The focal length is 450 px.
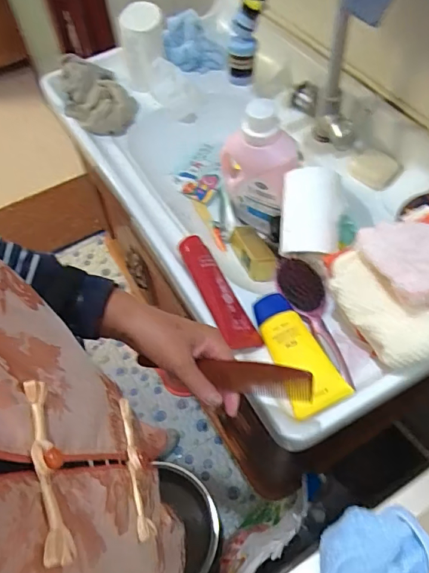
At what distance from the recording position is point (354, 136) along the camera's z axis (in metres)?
0.821

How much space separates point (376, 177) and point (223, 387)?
1.717 ft

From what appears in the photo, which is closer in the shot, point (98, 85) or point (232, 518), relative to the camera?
point (98, 85)

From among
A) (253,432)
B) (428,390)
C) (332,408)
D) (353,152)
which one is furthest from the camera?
(428,390)

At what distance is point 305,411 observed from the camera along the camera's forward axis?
550 millimetres

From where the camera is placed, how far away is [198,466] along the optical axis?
1.296 m

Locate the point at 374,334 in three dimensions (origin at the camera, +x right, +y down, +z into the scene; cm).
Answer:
(19.4, 5.8, 55.3)

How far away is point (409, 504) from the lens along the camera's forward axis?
1.535ft

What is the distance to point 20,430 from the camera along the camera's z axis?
0.209 meters

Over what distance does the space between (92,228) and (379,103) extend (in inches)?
52.63

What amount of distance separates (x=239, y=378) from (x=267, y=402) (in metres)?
0.100

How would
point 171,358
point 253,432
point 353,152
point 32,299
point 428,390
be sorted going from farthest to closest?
point 428,390 > point 253,432 > point 353,152 > point 171,358 > point 32,299

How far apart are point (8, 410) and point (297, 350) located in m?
0.430

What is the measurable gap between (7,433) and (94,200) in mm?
1752

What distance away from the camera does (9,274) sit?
0.890 feet

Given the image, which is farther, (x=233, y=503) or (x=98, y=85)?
(x=233, y=503)

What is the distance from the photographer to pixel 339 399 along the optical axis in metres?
0.547

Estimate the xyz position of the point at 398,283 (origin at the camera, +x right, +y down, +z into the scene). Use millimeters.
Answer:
(209, -3, 520)

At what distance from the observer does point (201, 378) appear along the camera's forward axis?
17.81 inches

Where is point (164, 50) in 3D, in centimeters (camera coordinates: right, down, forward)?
(-10.7, -49.8, 98.2)

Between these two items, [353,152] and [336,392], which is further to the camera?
[353,152]

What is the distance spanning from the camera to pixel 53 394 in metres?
0.236

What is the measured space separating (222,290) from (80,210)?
1.426m
